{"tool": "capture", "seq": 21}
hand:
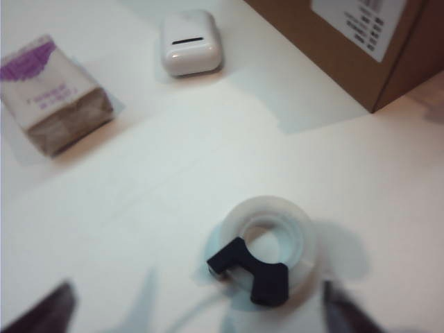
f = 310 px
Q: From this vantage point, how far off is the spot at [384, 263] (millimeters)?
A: 158 millimetres
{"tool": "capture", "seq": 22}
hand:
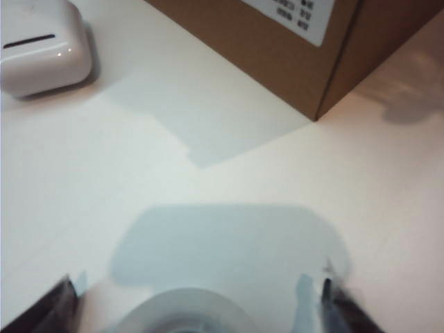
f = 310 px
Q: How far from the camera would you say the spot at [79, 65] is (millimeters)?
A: 135 millimetres
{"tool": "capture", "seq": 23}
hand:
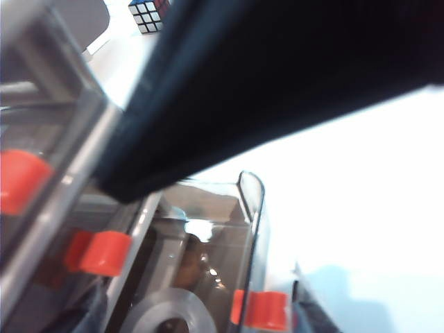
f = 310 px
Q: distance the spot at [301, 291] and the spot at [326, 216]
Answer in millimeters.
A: 220 millimetres
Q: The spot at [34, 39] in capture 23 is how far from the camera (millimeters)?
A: 110 millimetres
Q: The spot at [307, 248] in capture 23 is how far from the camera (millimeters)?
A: 282 millimetres
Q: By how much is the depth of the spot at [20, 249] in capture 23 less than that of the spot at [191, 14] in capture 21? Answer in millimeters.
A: 131 millimetres
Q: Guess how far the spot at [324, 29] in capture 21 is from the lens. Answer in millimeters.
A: 197 millimetres
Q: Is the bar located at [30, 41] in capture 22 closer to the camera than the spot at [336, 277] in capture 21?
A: Yes
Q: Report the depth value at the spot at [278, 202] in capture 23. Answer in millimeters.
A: 318 millimetres
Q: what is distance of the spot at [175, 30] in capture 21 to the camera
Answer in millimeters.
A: 219 millimetres
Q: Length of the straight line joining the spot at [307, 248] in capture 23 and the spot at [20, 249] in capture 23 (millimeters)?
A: 233 millimetres
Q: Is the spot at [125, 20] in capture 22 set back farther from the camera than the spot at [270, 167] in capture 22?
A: Yes
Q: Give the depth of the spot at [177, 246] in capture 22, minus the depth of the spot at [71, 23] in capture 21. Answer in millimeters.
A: -169 millimetres
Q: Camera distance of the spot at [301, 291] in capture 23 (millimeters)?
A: 89 millimetres
